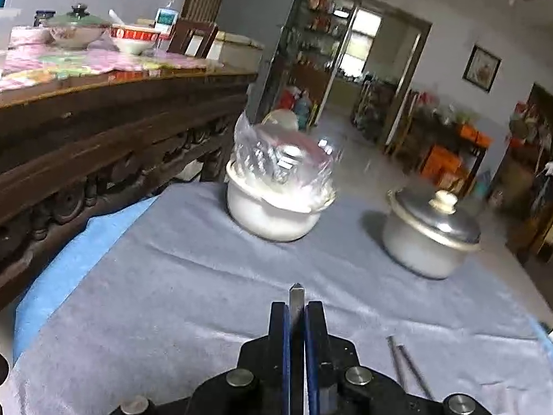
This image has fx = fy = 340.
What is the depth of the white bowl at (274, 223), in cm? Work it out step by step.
Real size ≈ 14.9 cm
Edges: (227, 191), (313, 226)
Size in the image = √((313 - 227)² + (226 - 191)²) = 93 px
Distance from the camera = focal length · real size / size in the image = 340 · 14.9 / 93 = 54.5 cm
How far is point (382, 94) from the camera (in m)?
4.605
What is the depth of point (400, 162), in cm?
433.0
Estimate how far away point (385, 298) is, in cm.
49.4
